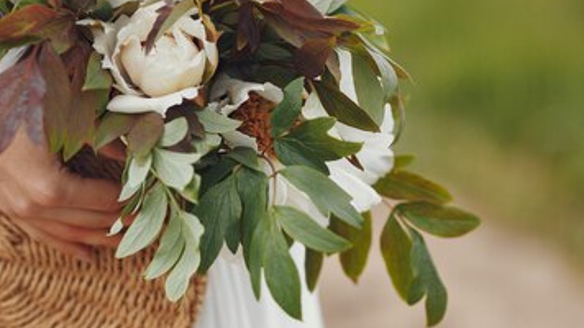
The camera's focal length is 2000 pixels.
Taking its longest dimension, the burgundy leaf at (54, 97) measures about 0.09 metres.
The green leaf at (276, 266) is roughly 0.04 metres across.
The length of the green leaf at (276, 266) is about 0.08 metres.
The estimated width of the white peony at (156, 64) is 0.09 metres.
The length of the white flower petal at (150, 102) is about 0.08 metres.
